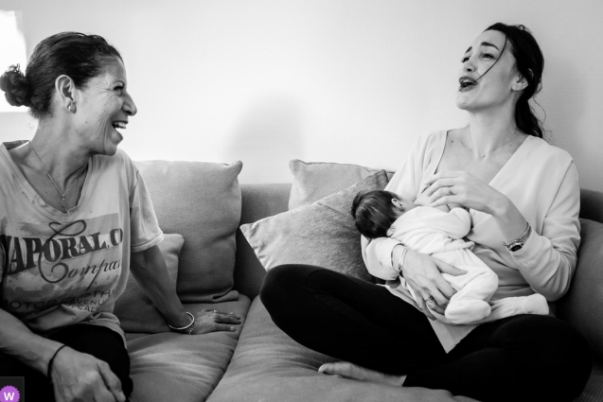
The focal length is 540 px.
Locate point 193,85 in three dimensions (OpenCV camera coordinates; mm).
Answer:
(-466, -498, 2339)

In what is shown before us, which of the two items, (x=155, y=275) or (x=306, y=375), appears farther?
(x=155, y=275)

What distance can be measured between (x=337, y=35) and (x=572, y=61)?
948 mm

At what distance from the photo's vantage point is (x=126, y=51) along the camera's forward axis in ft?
7.64

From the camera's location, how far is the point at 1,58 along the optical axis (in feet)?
7.62

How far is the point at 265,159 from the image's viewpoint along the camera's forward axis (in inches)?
92.8

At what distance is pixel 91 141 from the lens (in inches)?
55.4

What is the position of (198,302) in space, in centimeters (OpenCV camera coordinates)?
(-38, 37, 198)

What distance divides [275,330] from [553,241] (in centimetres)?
87

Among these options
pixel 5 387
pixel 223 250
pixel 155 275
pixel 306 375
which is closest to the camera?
pixel 5 387

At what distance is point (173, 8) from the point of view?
7.56 ft

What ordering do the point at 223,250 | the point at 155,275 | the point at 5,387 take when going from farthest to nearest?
1. the point at 223,250
2. the point at 155,275
3. the point at 5,387

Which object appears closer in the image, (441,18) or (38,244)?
(38,244)

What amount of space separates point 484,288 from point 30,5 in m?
2.16

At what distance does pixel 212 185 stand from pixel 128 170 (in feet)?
1.74

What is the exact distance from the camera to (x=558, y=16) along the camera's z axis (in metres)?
2.19

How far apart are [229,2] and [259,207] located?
883 mm

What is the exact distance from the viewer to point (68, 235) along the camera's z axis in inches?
53.4

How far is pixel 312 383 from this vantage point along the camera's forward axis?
4.20 ft

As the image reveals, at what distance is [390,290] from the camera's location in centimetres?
157

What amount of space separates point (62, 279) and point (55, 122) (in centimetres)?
41

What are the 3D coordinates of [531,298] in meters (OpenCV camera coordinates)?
(0.59, 0.25, 1.39)

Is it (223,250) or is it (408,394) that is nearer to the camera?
(408,394)
